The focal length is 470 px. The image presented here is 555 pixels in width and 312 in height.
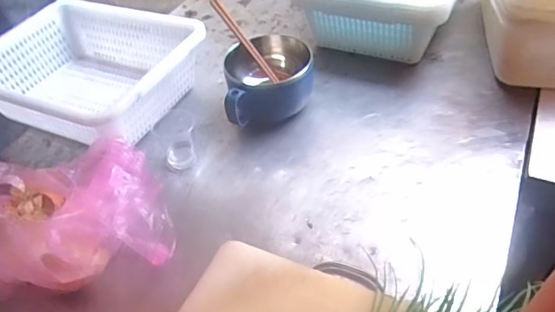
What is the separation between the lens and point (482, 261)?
2.092ft

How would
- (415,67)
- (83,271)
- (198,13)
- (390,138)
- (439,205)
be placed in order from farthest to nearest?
(198,13) → (415,67) → (390,138) → (439,205) → (83,271)

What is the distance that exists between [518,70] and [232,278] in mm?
584

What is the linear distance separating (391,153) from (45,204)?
514 millimetres

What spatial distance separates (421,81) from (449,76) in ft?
0.168

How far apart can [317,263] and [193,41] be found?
0.453 m

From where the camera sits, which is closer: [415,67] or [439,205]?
[439,205]

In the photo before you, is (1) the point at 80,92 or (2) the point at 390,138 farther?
(1) the point at 80,92

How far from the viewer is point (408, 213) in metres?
0.689

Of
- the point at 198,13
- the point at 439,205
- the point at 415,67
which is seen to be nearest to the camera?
the point at 439,205

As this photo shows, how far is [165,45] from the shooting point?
91.2cm

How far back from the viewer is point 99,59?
1.011m

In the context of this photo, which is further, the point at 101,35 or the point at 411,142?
the point at 101,35

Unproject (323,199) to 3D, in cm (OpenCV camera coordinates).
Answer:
(6.6, 6.3, 67.5)

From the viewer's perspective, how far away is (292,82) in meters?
0.754

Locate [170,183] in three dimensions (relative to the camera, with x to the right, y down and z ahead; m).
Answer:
(-0.169, 0.043, 0.745)

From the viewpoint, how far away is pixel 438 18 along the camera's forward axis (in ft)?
2.677

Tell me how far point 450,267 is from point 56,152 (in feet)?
2.170

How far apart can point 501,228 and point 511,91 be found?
0.912 feet

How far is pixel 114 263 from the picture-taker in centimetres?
64.2

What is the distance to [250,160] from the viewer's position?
75.5 cm

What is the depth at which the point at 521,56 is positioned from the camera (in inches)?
30.37

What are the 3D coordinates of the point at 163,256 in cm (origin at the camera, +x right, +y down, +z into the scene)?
(-14.1, 12.4, 58.1)
